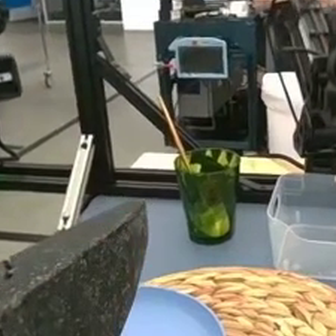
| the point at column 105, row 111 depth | 80 cm |
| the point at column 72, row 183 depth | 78 cm |
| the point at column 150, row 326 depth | 49 cm |
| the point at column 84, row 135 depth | 80 cm |
